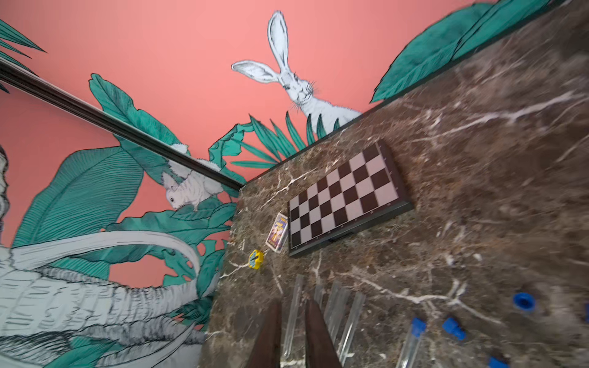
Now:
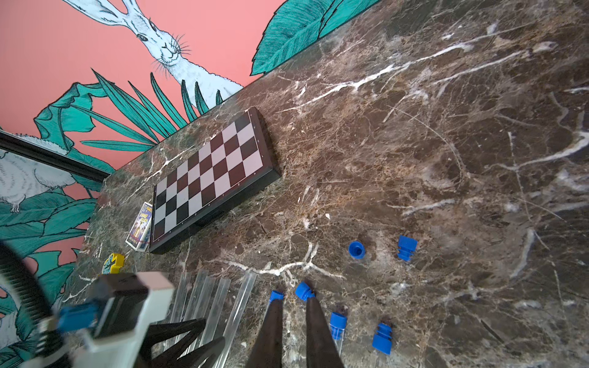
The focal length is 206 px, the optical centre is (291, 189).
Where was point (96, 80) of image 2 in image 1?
[249, 121]
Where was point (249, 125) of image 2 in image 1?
[379, 157]
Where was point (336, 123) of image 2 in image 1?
[485, 158]
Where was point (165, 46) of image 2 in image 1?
[301, 90]
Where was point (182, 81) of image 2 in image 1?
[309, 114]
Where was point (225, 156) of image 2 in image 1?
[355, 184]
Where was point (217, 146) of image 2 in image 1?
[346, 173]
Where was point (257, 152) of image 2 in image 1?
[390, 184]
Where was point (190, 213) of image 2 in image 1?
[324, 231]
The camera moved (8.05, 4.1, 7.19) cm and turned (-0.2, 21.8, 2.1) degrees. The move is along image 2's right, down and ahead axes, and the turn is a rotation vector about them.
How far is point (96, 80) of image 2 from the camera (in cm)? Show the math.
Same point in image 1: (249, 121)
Lens distortion: small, but non-square pixels can throw off triangulation
Estimated depth ≈ 46.2 cm
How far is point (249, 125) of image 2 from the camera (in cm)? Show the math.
Same point in image 1: (379, 157)
Lens distortion: small
Without the rotation = (379, 157) rotated by (0.2, -21.8, -2.1) degrees = (295, 157)
Parallax in x = 295 - 249 = 46 px
Pixels from centre = 295 - 291 = 4 px
Depth = (focal length * move right - pixels from centre * move ahead) / parallax = (206 * 8.05 - 4 * 7.19) / 46 = (1658.3 - 28.76) / 46 = 1629.54 / 46 = 35.4 cm
